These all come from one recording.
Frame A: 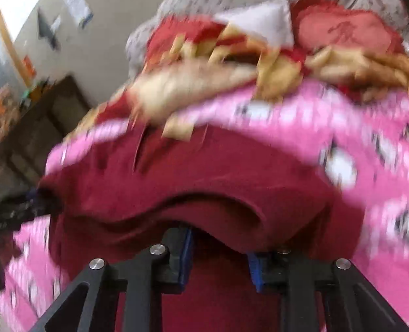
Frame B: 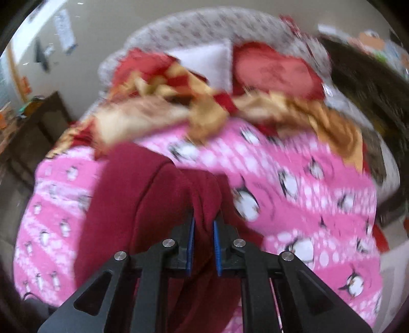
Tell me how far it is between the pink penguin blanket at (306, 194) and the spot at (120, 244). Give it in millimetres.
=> roughly 294 millimeters
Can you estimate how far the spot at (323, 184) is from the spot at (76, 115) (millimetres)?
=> roughly 2051 millimeters
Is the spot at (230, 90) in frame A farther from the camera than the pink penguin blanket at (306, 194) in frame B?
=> yes
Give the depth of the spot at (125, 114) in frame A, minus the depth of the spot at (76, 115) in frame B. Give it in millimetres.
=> -869 millimeters
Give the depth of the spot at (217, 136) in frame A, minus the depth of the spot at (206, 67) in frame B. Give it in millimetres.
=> -314 millimeters
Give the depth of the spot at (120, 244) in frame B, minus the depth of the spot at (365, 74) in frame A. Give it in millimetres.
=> -111 millimeters
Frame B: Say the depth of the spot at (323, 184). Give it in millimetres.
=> roughly 252 millimeters
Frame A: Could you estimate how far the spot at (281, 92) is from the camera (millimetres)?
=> roughly 242 millimeters
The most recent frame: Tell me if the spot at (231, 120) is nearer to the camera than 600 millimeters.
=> yes
